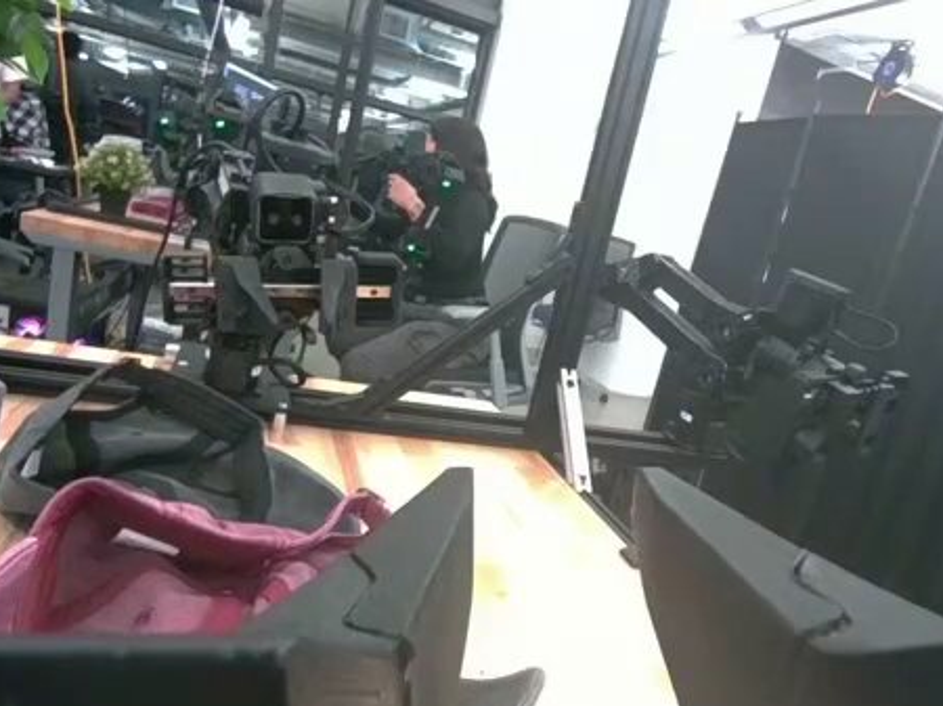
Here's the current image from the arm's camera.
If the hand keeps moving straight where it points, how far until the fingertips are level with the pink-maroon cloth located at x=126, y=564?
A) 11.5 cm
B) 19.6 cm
B
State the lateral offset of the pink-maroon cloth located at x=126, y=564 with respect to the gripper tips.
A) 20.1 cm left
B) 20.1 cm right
A
